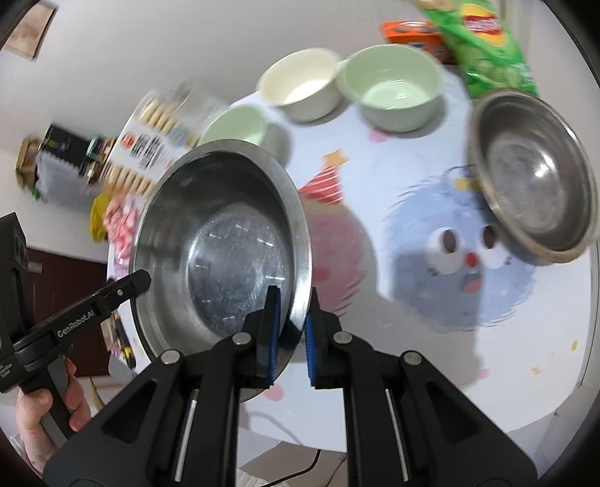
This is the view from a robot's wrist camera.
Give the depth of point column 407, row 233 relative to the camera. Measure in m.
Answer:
approximately 0.196 m
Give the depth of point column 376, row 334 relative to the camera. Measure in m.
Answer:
approximately 0.189 m
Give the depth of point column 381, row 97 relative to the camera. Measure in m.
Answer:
approximately 0.236 m
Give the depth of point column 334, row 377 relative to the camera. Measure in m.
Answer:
approximately 0.065 m
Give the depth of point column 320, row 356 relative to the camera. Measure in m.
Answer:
approximately 0.071 m
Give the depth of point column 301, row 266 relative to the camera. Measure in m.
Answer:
approximately 0.103 m
